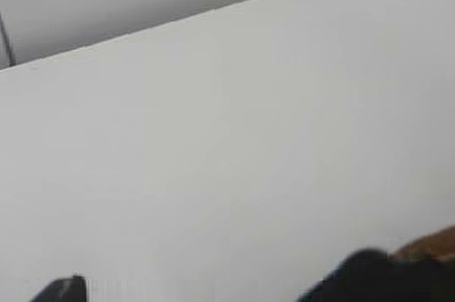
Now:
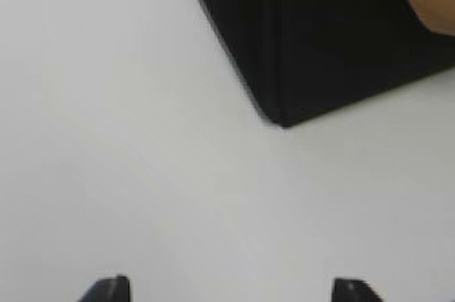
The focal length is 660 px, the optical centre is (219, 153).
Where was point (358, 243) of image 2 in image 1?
out of view
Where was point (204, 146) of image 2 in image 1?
out of view
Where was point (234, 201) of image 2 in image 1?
out of view
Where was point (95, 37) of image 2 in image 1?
out of view
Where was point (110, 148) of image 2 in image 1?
out of view
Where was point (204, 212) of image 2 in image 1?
out of view
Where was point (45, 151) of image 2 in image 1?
out of view
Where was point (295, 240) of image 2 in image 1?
out of view
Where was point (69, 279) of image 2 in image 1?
out of view
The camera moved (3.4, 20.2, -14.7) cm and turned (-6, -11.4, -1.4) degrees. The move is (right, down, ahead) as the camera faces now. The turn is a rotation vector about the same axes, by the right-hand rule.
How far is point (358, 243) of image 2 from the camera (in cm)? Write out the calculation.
Match in image 1: out of view, so can't triangulate
Estimated depth: about 29.6 cm
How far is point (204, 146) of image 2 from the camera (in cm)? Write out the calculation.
Match in image 1: out of view, so can't triangulate
Estimated depth: about 31.7 cm
